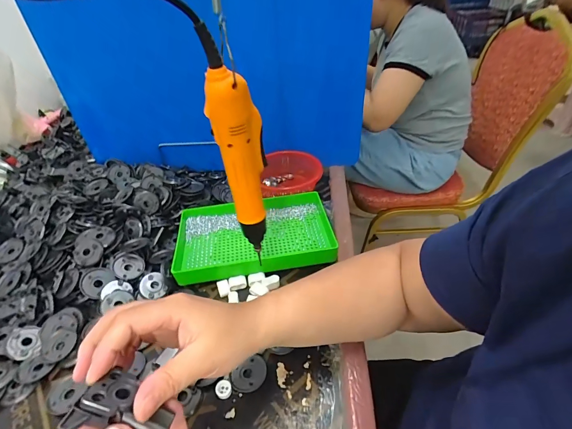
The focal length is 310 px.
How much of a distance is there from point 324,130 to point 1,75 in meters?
0.73

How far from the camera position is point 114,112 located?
624 mm

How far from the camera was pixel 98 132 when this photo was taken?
0.67 meters

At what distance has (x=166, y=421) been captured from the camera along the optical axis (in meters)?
0.22

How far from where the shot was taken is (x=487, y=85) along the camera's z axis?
1081 mm

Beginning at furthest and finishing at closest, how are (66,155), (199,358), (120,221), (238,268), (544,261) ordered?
(66,155) → (120,221) → (238,268) → (199,358) → (544,261)

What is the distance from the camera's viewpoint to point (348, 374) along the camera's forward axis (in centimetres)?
34.9

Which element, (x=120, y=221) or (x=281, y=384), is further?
(x=120, y=221)

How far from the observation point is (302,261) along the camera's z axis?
0.46 meters

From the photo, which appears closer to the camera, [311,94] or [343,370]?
[343,370]

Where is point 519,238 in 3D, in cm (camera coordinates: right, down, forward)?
(15.9, 1.7, 21.2)

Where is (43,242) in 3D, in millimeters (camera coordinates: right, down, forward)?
(-392, 45, 503)

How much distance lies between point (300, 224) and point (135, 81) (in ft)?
1.28

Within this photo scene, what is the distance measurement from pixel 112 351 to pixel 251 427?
18.3 centimetres

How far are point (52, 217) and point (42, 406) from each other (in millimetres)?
308

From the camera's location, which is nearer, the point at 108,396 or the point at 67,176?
the point at 108,396

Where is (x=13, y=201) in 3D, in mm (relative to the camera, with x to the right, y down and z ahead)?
(-523, -26, 598)

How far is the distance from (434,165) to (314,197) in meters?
0.60

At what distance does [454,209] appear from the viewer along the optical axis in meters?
1.04

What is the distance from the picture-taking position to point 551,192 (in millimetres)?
209

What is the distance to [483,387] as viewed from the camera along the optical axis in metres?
0.22

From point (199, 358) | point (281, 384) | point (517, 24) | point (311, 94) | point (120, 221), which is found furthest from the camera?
point (517, 24)

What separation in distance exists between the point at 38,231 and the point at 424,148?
0.96 metres
